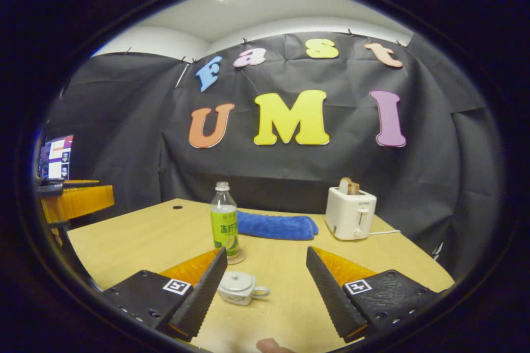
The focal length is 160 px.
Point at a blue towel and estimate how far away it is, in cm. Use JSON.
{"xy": [274, 227], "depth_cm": 58.9}
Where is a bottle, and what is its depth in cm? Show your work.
Location: (222, 205)
Opposite edges: (211, 220), (236, 218)
Size in the image = √((236 - 211)² + (220 - 218)²) = 25 px
True size ≈ 5.7 cm
Distance = focal length · true size / size in the image = 160 · 5.7 / 25 = 36.5 cm
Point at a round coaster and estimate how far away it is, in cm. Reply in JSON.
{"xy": [237, 258], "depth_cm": 38.8}
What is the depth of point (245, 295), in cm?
18.7
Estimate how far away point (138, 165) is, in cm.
88.9
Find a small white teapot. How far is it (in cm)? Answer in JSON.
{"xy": [237, 288], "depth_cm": 19.6}
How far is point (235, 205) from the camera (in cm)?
35.6
